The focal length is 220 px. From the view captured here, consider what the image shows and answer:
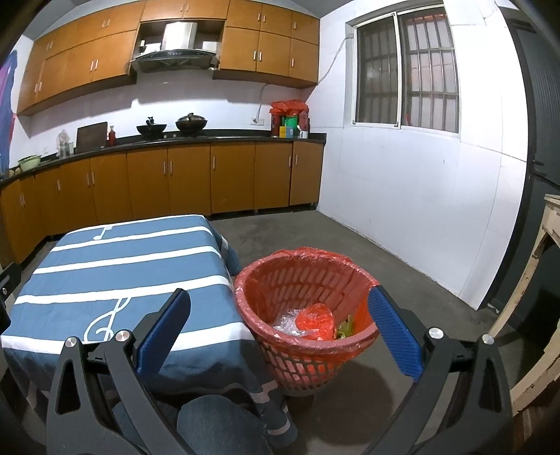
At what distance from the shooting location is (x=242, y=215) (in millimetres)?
2104

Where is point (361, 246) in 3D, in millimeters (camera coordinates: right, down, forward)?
(644, 145, 1639)

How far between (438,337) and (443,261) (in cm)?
146.0

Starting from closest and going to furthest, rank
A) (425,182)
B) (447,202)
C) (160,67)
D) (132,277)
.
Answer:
(132,277)
(447,202)
(425,182)
(160,67)

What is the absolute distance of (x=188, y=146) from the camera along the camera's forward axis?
62.29 inches

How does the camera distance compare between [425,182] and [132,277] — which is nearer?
[132,277]

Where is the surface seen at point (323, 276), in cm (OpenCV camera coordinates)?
(10.4, 11.4, 49.7)

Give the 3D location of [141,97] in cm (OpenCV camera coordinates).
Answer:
(-144.5, -136.1, 158.9)

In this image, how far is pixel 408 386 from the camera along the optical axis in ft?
1.748

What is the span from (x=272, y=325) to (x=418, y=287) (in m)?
1.109

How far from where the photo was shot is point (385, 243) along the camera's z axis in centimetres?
158.1

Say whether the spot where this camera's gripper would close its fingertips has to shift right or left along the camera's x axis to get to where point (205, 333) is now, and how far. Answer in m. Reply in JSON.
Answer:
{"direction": "left", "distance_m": 0.106}

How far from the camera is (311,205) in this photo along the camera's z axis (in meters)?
2.413

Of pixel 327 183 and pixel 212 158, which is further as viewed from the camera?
pixel 327 183

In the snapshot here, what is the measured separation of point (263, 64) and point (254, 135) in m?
0.832

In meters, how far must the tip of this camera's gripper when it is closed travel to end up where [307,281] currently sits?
0.395

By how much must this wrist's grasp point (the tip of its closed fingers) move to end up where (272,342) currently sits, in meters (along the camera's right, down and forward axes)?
(-0.011, 0.122, 0.141)

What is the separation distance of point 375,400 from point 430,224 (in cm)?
113.4

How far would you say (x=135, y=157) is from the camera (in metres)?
1.410

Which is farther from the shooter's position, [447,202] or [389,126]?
[389,126]

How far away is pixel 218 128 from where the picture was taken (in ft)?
6.890

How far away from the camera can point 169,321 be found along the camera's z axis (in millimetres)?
85

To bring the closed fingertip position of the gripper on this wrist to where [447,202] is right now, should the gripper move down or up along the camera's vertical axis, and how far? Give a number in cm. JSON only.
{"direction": "up", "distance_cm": 20.1}

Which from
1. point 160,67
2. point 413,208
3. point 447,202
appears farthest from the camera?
point 160,67

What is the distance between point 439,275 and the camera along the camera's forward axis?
3.730 ft

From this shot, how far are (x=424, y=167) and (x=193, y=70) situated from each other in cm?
235.4

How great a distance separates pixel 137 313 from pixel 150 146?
64.73 inches
